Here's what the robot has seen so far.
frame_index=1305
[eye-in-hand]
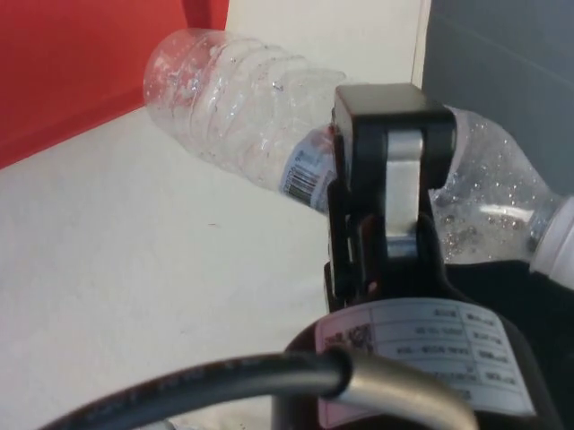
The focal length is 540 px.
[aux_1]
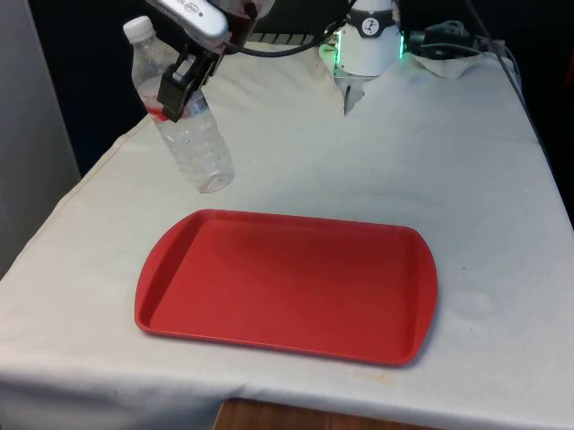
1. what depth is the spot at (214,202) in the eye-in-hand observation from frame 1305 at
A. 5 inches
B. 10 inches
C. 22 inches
C.
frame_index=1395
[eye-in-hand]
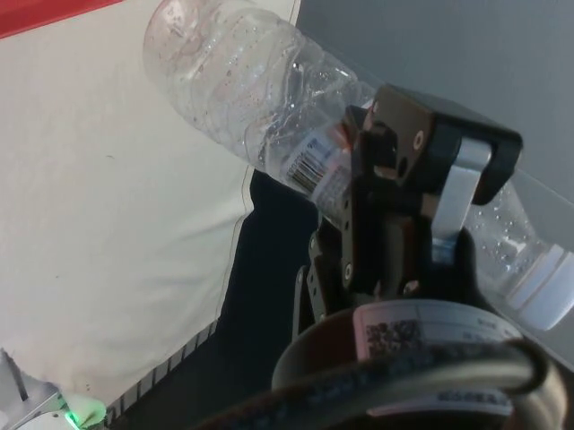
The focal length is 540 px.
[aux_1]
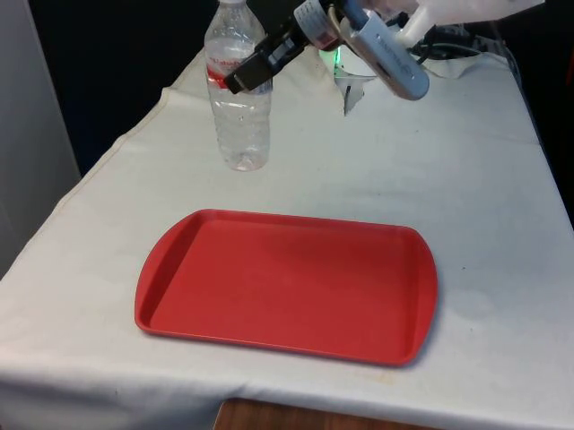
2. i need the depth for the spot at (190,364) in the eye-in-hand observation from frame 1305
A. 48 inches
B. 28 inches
B.
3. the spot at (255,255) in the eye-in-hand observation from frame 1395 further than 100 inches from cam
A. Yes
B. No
B.
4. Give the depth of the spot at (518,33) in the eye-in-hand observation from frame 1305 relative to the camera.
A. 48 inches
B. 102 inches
A.
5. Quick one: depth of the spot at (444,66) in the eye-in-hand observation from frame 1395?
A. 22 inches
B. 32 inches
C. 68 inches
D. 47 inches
D.
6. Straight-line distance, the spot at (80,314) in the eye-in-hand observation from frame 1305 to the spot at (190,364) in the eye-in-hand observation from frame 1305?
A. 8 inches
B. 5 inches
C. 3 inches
A.
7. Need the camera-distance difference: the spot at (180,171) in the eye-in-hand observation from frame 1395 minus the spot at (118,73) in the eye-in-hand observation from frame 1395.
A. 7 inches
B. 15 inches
A.
